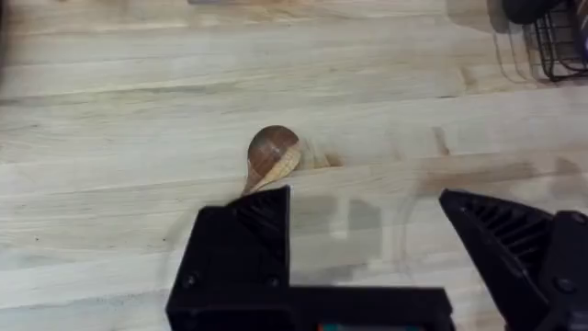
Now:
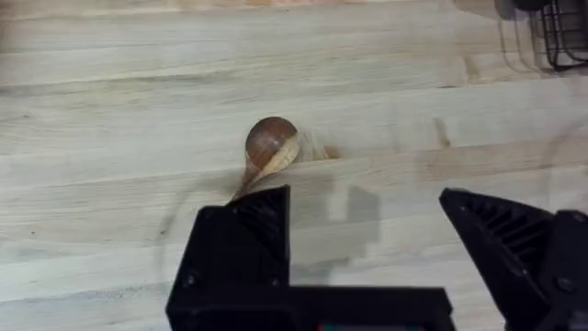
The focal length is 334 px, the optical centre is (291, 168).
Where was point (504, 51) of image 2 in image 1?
[500, 63]
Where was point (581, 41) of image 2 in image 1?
[575, 53]
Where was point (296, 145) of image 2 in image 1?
[297, 153]
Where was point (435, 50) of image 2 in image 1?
[433, 61]
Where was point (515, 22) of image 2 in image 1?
[510, 35]
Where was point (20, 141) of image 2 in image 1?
[28, 149]
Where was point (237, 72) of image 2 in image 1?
[240, 83]
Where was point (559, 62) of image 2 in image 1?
[554, 73]
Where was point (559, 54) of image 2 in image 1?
[555, 65]
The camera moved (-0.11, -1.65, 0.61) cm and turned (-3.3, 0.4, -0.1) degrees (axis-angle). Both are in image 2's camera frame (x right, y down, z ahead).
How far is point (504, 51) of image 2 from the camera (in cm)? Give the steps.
Match in image 1: (500, 63)
Lens distortion: small
Corrected for the turn = (500, 63) rotated by (3.3, -0.4, 0.1) degrees = (501, 42)
Disparity in y = 42 - 51 = -9 px, too small to triangulate
Depth ≈ 51.2 cm
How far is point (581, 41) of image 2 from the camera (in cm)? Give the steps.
Match in image 1: (575, 53)
Lens distortion: small
Corrected for the turn = (575, 53) rotated by (3.3, -0.4, 0.1) degrees = (577, 32)
Disparity in y = 32 - 41 = -9 px, too small to triangulate
Depth ≈ 52.0 cm
